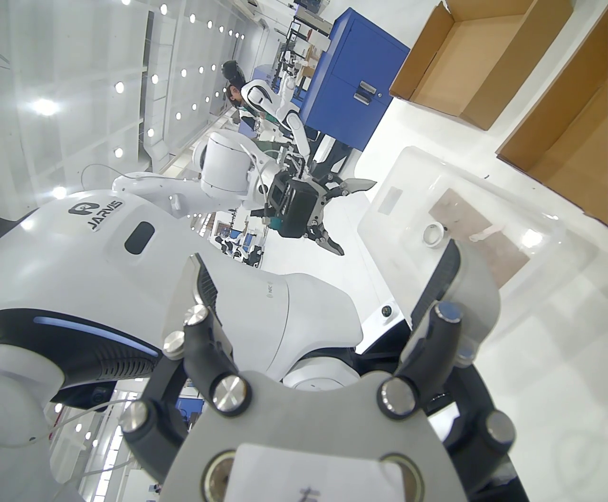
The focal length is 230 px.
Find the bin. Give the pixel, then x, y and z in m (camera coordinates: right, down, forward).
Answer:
[475, 214], at (0.265, -0.045, 0.360)

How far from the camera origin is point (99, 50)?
3.21 meters

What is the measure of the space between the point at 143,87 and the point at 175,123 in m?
1.17

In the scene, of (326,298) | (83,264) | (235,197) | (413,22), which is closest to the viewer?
(83,264)

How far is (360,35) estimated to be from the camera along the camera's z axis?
1.19 m

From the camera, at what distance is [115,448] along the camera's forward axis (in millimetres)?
3585

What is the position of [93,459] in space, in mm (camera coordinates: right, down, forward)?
(-3836, 3826, 3371)

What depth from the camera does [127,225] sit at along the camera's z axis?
309 mm

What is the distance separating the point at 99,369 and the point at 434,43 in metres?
0.93

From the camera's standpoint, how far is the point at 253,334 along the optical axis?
1.314 ft

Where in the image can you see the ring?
(433,234)

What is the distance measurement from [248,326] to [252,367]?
0.08 metres

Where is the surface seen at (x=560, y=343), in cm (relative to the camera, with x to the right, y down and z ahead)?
(27.1, 11.1, 22.9)

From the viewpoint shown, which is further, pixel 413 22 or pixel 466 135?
pixel 413 22

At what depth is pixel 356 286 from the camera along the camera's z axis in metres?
2.05

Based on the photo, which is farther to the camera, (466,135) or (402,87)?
(402,87)

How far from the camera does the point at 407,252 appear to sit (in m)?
0.47

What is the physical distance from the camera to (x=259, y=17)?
5521 millimetres

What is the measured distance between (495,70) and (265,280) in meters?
0.52
